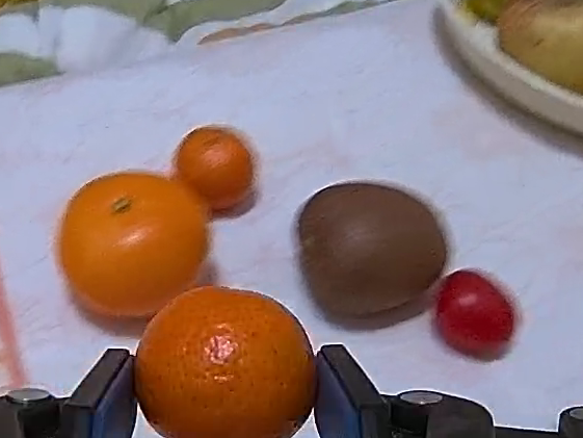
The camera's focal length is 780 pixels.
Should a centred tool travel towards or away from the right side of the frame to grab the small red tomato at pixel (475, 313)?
towards
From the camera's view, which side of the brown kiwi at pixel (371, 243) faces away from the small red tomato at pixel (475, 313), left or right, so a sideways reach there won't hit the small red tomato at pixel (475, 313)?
left
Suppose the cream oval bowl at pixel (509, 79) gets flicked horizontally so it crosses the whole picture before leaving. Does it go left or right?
left
